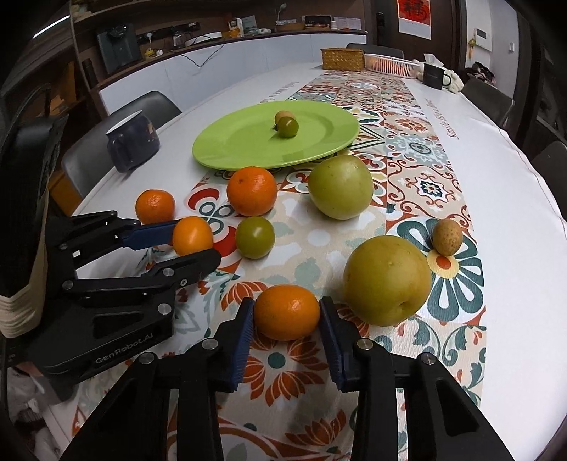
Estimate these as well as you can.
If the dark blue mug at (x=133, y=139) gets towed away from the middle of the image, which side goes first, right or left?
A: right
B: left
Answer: B: left
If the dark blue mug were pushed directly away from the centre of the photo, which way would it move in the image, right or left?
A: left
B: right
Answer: A: left
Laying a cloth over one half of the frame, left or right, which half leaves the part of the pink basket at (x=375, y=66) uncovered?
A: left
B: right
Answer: A: left
